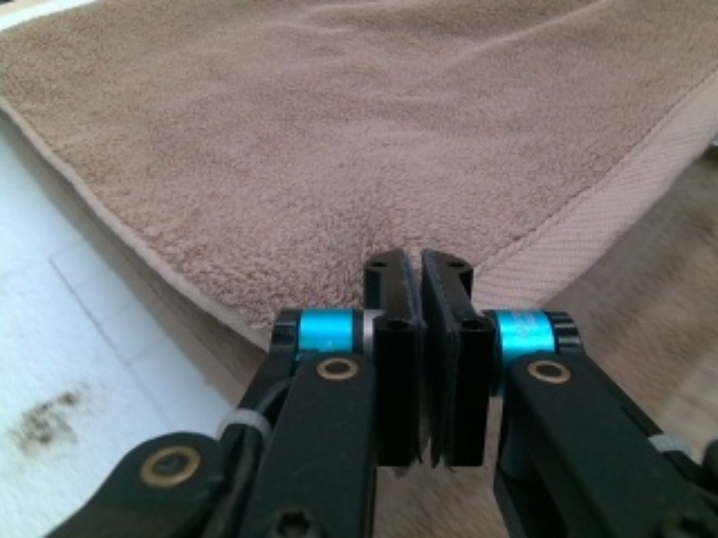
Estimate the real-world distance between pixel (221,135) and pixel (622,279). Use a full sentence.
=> Taking depth into account, pixel (221,135) and pixel (622,279) are 19.4 centimeters apart.
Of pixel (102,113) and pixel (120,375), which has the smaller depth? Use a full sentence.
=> Of pixel (102,113) and pixel (120,375), the camera is closer to pixel (120,375).
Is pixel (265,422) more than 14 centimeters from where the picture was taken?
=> no
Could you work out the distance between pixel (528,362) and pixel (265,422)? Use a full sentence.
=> The Euclidean distance from pixel (528,362) to pixel (265,422) measures 4.0 centimeters.
